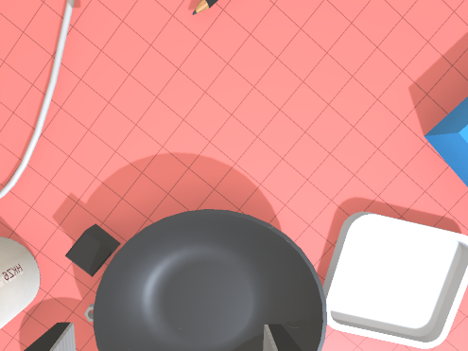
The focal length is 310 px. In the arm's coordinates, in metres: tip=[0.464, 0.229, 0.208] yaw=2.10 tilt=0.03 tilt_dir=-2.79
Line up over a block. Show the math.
Block: at (93, 249)
Where the gripper would land: (185, 237)
Gap right in the image ≈ -0.067 m
Gap up in the image ≈ -0.005 m
Image right, in the arm's axes = (cos(yaw), sin(yaw)) = (cos(2.10), sin(2.10)) = (-0.505, 0.863)
Image up, in the arm's axes = (-sin(yaw), cos(yaw)) = (-0.863, -0.505)
Move = gap right × image right + gap up × image up = -0.067 × (-0.505, 0.863) + (-0.005) × (-0.863, -0.505) = (0.038, -0.055) m
Target = tip + move = (0.464, 0.229) + (0.038, -0.055) = (0.502, 0.174) m
Distance to move = √(0.038² + (-0.055)²) = 0.067 m
Lined up to begin with (within 0.02 m)? 0.067 ≥ 0.02, so no
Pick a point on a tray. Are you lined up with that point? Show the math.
Tray: at (397, 279)
Where the gripper would land: (185, 237)
Gap right in the image ≈ 0.173 m
Gap up in the image ≈ -0.037 m
Image right, in the arm's axes = (cos(yaw), sin(yaw)) = (cos(2.10), sin(2.10)) = (-0.505, 0.863)
Image up, in the arm's axes = (-sin(yaw), cos(yaw)) = (-0.863, -0.505)
Move = gap right × image right + gap up × image up = 0.173 × (-0.505, 0.863) + (-0.037) × (-0.863, -0.505) = (-0.055, 0.168) m
Target = tip + move = (0.464, 0.229) + (-0.055, 0.168) = (0.409, 0.397) m
Distance to move = √((-0.055)² + 0.168²) = 0.177 m
Lined up (within 0.02 m)? 0.177 ≥ 0.02, so no
